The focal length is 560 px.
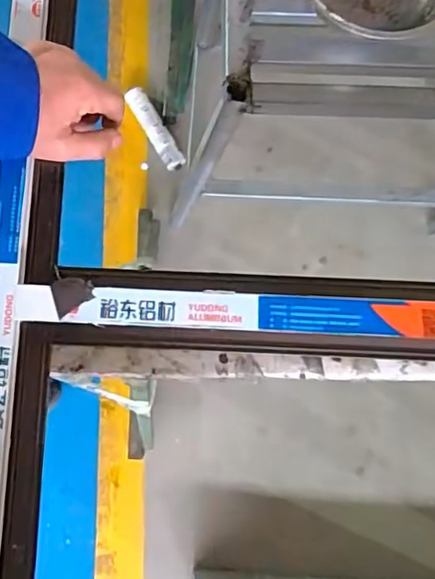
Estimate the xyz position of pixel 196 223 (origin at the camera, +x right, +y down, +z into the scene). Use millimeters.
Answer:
(-57, -171, 1414)

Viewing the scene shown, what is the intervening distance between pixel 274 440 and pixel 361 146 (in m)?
0.719

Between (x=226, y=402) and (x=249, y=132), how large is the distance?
62.3 centimetres

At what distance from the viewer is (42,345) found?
50.4 cm

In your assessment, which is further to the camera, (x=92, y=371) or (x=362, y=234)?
(x=362, y=234)

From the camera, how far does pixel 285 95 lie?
65.6cm

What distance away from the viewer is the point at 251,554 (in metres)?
1.322

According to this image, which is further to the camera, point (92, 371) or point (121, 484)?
point (121, 484)

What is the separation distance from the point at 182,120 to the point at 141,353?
91.8cm

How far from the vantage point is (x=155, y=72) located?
1.347 metres

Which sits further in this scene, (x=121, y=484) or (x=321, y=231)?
(x=321, y=231)

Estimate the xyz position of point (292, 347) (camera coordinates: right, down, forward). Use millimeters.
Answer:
(63, 47, 532)

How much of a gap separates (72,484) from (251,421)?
1.363 ft

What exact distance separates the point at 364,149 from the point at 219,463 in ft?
2.652

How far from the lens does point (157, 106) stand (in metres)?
1.337

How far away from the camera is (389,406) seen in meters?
1.377

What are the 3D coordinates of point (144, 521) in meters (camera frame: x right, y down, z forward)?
(-0.164, 0.478, 1.286)

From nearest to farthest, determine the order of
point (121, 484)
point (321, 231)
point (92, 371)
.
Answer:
1. point (92, 371)
2. point (121, 484)
3. point (321, 231)

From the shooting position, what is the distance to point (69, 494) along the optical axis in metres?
1.288

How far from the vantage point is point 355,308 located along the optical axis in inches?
18.74

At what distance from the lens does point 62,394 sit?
1268 mm

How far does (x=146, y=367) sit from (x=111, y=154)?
0.925 m

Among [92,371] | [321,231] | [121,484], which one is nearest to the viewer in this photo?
[92,371]
